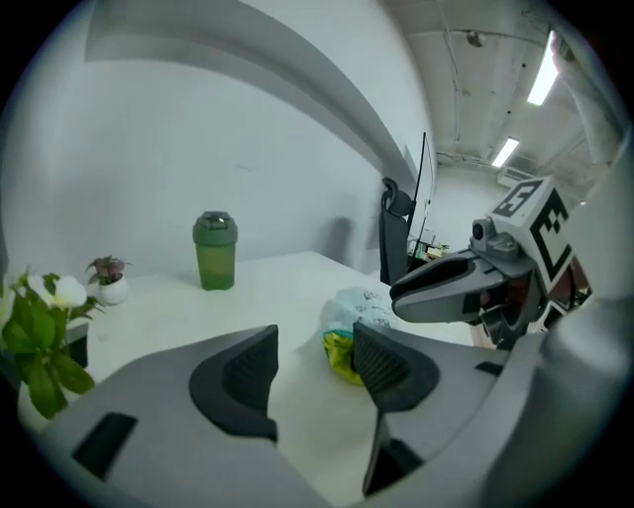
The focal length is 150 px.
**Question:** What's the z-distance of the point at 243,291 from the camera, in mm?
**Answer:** 293mm

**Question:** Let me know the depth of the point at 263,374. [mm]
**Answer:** 68mm

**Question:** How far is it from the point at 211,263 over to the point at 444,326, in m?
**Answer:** 0.512m

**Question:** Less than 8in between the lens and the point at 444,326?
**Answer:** No

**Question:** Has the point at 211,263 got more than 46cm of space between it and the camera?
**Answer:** No

